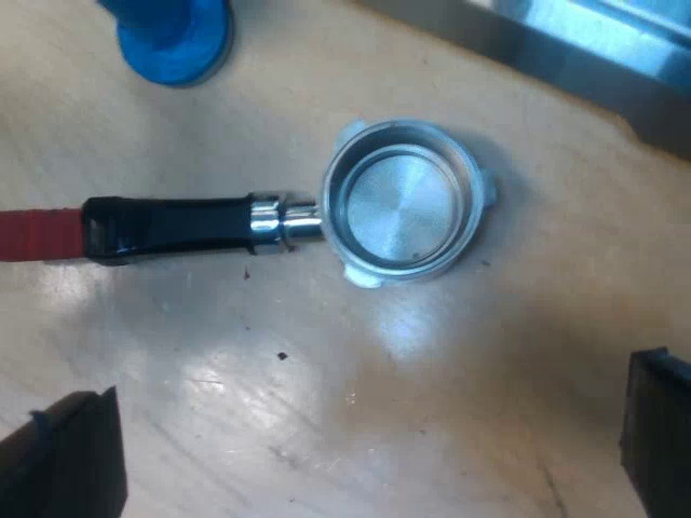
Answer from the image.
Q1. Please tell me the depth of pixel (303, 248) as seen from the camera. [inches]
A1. ~11.1 inches

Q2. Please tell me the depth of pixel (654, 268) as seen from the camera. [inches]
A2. ~10.2 inches

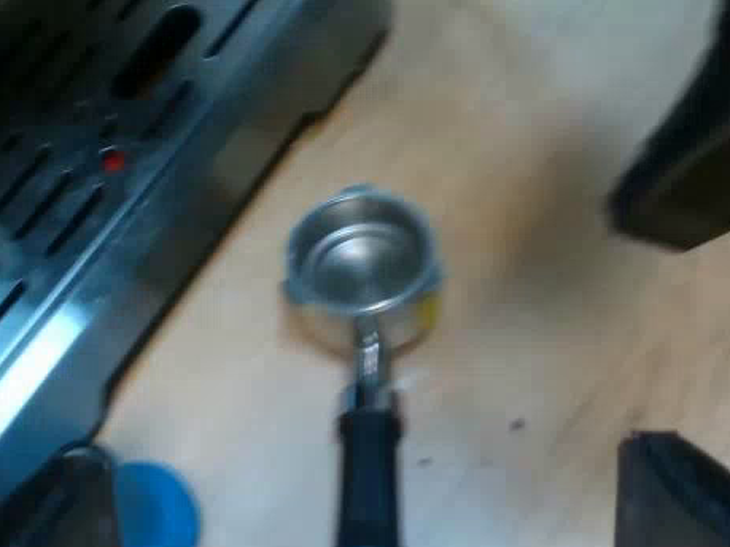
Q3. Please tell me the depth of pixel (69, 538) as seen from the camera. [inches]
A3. ~3.9 inches

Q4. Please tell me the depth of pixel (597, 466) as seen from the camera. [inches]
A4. ~14.1 inches

